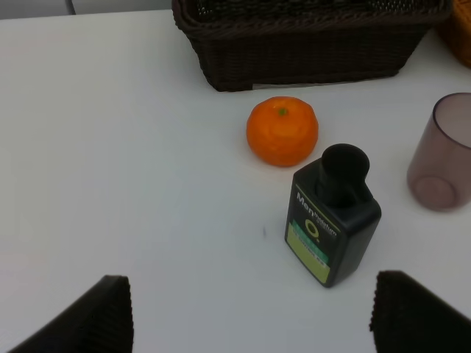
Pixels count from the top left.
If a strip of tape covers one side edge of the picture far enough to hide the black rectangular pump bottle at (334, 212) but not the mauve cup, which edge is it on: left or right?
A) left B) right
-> A) left
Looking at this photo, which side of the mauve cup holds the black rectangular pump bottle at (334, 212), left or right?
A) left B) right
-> A) left
